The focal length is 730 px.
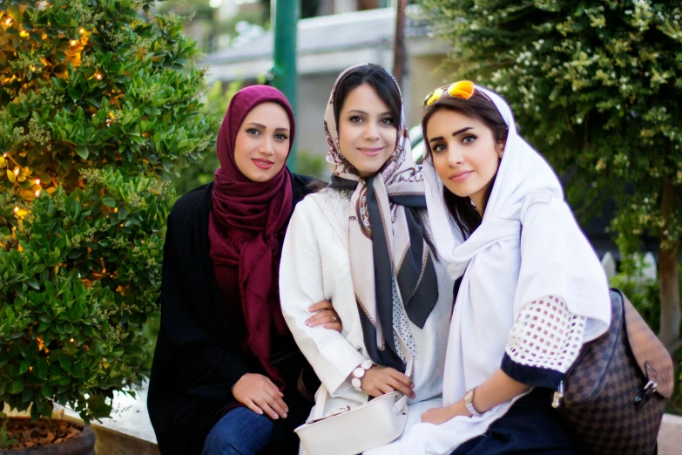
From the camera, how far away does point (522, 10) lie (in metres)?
4.27

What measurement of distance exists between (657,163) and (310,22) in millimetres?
15080

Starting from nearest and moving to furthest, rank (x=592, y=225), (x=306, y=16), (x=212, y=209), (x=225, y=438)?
1. (x=225, y=438)
2. (x=212, y=209)
3. (x=592, y=225)
4. (x=306, y=16)

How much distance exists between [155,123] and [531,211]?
174cm

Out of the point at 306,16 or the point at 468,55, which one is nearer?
the point at 468,55

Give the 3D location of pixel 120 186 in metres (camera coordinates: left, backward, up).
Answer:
(0.90, -2.96, 0.17)

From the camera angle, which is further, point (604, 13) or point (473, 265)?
point (604, 13)

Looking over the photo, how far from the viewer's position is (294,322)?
9.02ft

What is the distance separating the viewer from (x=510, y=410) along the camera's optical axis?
228 centimetres

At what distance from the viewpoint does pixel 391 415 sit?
2.49 m

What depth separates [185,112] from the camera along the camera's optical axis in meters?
3.36

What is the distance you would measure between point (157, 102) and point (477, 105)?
4.69ft

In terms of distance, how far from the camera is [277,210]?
3.18 meters

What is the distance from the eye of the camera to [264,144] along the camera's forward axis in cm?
314

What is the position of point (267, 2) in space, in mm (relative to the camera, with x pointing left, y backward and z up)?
(3052, -30281, 9392)

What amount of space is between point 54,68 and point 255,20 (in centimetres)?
2848

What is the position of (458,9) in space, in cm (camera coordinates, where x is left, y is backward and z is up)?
(-73, -449, 135)

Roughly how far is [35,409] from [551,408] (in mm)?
2052

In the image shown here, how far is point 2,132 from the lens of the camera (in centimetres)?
292

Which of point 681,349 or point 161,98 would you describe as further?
point 681,349

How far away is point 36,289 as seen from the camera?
2.83 metres

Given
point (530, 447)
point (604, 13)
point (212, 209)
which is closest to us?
point (530, 447)

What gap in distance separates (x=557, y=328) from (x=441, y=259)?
680 millimetres
